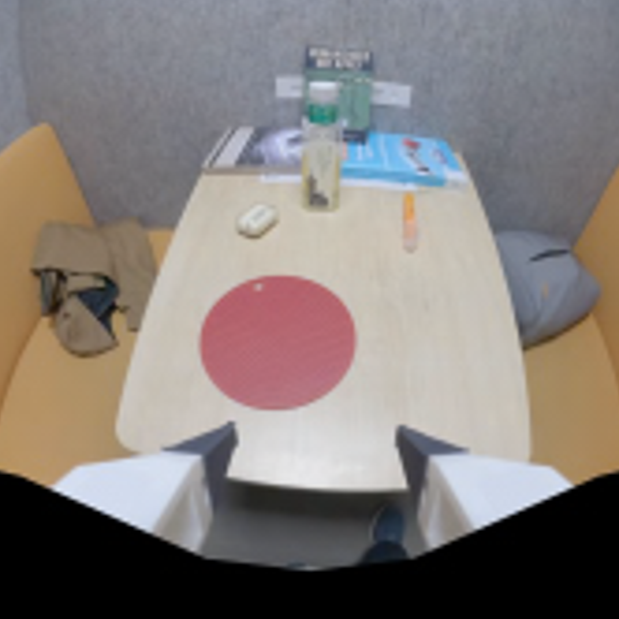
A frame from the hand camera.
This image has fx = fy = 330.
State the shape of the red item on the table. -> It is round and flat.
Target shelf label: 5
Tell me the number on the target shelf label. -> Shelf 5
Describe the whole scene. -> A pale wooden table stands between two orange-yellow seats, against a grey wall. Several items rest on it, mostly towards the far end, while folded tan fabric and a grey bundle lie on the seats. Two gripper jaws reach in from the bottom of the view.
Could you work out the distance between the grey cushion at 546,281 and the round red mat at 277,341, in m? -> ~0.606 meters
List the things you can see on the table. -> There is a red mat, a clear bottle, a small white object, an orange pen-like object, some books or magazines and a dark green box or book.
